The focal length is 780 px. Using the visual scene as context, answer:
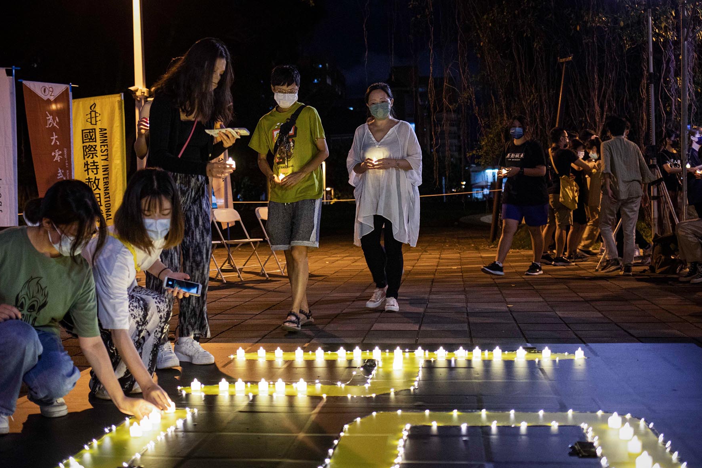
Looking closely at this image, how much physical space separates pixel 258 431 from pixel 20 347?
1.02 metres

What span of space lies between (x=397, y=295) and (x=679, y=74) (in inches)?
256

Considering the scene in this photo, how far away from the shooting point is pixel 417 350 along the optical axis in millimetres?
4603

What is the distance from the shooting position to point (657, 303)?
6.38 m

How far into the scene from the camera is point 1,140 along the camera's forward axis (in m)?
6.93

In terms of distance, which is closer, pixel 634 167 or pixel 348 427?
pixel 348 427

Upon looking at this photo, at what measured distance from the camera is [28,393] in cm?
337

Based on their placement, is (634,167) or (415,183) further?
(634,167)

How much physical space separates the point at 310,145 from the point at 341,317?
1419 mm

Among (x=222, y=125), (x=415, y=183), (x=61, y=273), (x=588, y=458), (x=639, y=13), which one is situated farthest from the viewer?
(x=639, y=13)

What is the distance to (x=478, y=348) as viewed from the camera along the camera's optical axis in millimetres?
4598

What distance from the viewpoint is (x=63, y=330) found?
575cm

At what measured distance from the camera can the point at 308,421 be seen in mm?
3219

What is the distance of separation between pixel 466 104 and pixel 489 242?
9.05 ft

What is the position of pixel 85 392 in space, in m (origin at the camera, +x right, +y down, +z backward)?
(-1.31, 0.78, -3.77)

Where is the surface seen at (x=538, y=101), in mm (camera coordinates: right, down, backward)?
(2767, -1948, -11590)

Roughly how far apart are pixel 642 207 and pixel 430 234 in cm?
655

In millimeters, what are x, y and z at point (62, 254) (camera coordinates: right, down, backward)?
(-1191, 86, -3158)

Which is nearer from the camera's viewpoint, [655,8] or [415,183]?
[415,183]

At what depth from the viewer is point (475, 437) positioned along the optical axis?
9.72ft

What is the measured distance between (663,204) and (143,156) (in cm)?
729

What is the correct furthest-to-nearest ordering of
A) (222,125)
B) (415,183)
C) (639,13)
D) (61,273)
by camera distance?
1. (639,13)
2. (415,183)
3. (222,125)
4. (61,273)

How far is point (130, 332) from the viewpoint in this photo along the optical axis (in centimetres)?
358
